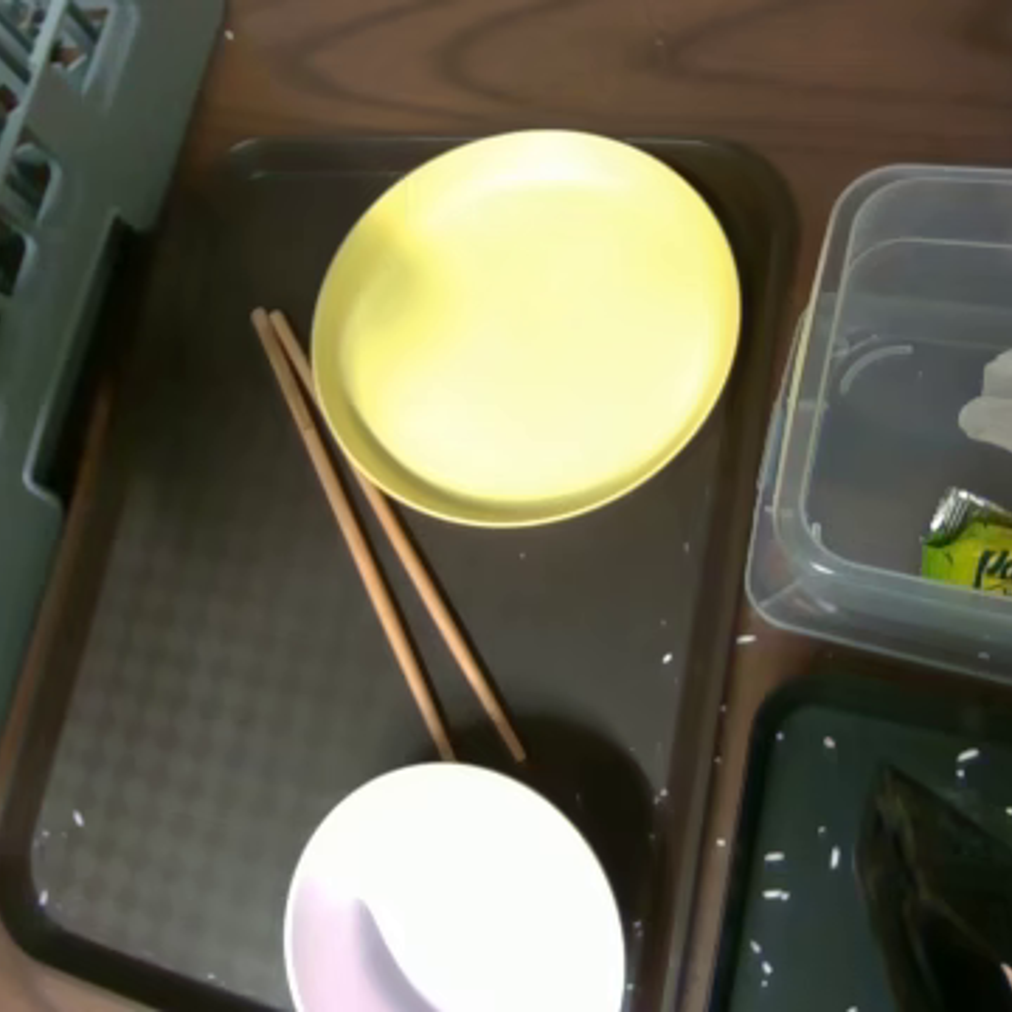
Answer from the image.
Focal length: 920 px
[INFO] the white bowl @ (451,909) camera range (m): 0.346
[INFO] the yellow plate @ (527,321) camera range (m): 0.411
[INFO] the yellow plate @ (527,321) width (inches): 7.2
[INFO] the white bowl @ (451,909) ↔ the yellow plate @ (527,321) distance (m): 0.248
